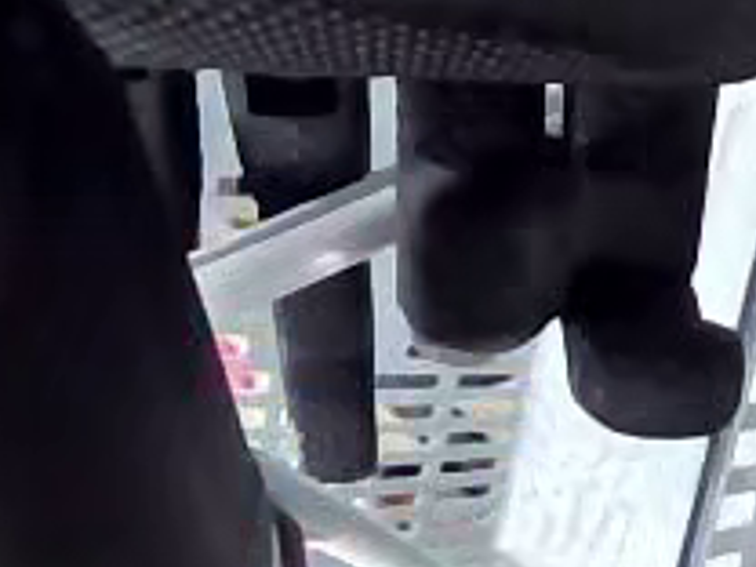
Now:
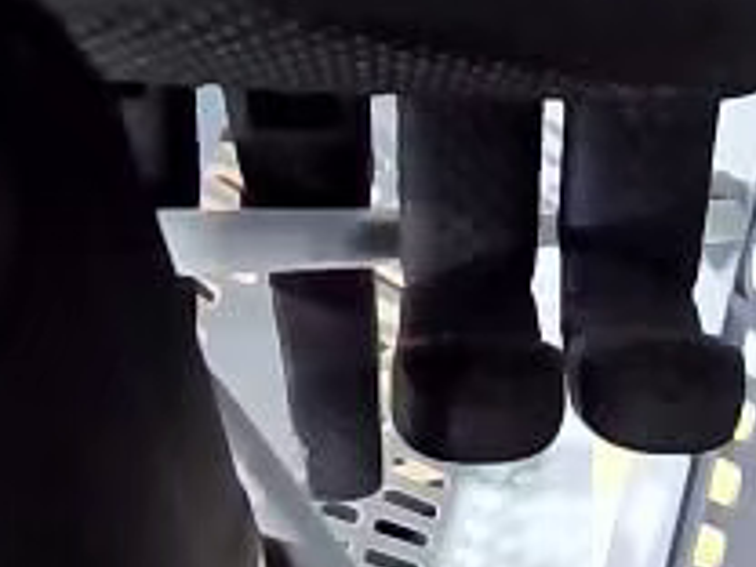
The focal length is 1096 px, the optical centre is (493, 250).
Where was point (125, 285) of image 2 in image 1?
on the gripper
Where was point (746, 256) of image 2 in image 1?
hidden
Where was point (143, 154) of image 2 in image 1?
on the gripper
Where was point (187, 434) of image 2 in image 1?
on the gripper
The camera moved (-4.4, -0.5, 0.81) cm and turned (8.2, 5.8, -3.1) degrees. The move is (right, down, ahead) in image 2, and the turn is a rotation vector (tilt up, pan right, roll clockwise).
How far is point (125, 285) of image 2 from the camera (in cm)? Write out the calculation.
Same point in image 1: it moves with the camera, so can't triangulate
Estimated depth ≈ 6.4 cm
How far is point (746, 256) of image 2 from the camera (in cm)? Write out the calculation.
Same point in image 1: hidden, so can't triangulate
Estimated depth ≈ 18.2 cm
